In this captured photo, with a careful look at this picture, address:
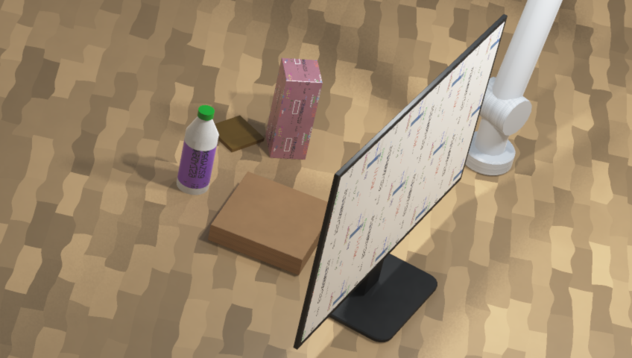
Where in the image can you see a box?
[294, 108]

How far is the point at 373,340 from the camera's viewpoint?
376.3 centimetres

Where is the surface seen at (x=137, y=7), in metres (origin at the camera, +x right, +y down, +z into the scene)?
(-0.367, -0.352, 4.427)

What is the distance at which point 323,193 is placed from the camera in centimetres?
406.2

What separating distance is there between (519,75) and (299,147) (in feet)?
1.44

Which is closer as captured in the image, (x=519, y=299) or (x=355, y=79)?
(x=519, y=299)

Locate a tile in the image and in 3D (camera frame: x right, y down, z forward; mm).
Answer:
[237, 133], at (-151, -87, 4143)

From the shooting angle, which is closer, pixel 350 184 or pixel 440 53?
pixel 350 184

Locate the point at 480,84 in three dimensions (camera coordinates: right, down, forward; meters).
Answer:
(0.294, -0.169, 3.848)

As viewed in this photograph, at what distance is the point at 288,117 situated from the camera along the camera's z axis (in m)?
4.06

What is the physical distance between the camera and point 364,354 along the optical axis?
12.251ft

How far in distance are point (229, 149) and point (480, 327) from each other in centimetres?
62.2

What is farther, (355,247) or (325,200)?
(325,200)

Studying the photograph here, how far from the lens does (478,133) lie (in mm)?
4192

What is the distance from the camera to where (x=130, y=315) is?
12.152 feet

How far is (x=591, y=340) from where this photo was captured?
3.87 meters

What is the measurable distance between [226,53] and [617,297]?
955mm

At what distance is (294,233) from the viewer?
3.89 meters

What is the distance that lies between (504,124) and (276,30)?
1.957ft
